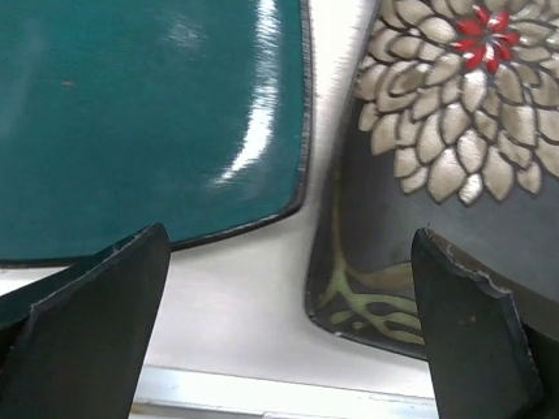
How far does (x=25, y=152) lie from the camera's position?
0.683ft

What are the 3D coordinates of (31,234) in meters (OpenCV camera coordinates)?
(-0.099, 0.010, 0.211)

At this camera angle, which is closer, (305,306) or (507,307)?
(507,307)

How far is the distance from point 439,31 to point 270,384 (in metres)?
0.177

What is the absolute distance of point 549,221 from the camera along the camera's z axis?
222 millimetres

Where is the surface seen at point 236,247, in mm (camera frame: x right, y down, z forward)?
(-19, 17, 229)

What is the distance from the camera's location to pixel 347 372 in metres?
0.242

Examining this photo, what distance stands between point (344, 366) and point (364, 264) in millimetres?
55

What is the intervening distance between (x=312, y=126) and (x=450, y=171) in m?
0.065

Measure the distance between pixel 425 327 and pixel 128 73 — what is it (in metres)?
0.148

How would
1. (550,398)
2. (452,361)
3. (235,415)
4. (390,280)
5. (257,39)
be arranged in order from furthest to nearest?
(235,415) > (390,280) > (257,39) > (452,361) > (550,398)

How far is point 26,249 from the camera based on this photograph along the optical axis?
0.694 feet

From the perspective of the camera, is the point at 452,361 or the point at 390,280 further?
the point at 390,280

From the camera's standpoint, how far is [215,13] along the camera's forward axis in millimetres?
199

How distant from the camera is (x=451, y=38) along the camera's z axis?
20.5 centimetres

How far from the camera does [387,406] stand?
0.251 meters

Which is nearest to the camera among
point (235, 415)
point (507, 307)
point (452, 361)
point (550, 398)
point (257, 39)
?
point (550, 398)

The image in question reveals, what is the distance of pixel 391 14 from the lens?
193 mm

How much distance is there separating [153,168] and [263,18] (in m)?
0.074

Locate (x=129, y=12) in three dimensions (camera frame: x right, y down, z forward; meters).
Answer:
(-0.059, -0.078, 0.202)

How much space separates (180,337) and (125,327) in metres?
0.124

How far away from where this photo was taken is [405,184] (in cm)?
21.7

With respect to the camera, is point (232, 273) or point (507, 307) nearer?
point (507, 307)
